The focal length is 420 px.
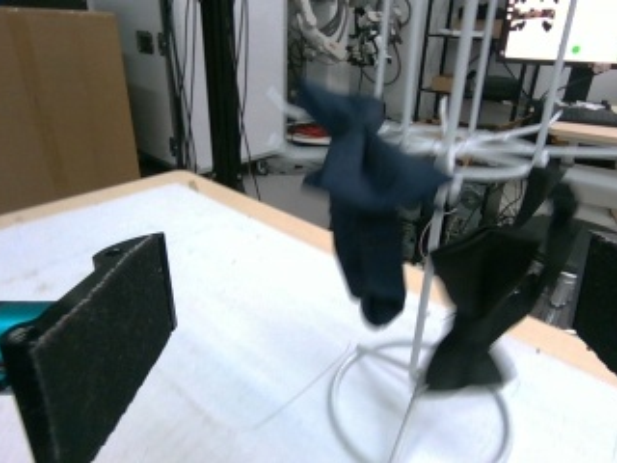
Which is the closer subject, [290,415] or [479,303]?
[479,303]

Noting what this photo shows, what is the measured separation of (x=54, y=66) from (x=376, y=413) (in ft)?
6.26

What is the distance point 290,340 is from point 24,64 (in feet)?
5.88

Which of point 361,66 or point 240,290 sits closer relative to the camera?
point 240,290

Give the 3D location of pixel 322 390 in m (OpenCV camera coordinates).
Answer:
(0.012, 0.126, 0.331)

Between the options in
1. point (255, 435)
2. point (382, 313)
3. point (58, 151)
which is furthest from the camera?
point (58, 151)

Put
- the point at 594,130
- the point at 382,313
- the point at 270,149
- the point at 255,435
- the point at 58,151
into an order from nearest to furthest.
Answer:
1. the point at 382,313
2. the point at 255,435
3. the point at 594,130
4. the point at 58,151
5. the point at 270,149

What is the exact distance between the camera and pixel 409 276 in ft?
1.61

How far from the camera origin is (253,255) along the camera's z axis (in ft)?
1.69

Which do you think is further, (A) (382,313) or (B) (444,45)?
(B) (444,45)

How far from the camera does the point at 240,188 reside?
1.62 m

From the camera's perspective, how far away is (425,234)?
66.31 inches

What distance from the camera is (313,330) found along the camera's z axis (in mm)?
393

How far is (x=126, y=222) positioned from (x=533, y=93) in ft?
9.46

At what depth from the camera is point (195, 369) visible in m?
0.35

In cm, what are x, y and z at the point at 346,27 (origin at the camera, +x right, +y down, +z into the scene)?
(25.7, -137.4, 280.8)

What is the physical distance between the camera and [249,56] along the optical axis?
2425mm

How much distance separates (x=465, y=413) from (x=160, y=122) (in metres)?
2.33

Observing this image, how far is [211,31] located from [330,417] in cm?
133.8

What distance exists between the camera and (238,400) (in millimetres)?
323

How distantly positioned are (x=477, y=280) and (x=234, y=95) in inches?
53.31

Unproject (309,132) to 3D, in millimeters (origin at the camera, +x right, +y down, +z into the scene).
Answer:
(11, -712, 3007)

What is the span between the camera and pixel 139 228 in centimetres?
57.3
